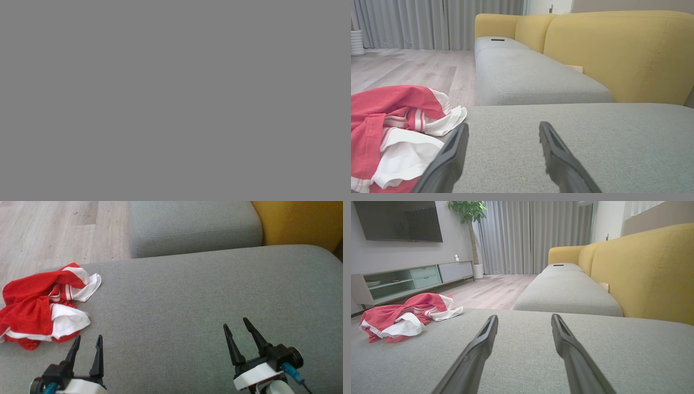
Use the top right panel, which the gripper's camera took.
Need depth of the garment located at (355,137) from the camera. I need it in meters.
0.209 m
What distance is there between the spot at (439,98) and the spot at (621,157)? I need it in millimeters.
364 mm
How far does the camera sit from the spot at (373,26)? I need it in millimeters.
3086 mm
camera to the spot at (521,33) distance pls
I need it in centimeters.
251.0 cm
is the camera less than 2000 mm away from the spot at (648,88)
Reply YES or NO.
YES
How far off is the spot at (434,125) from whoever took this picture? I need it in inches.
12.8 in
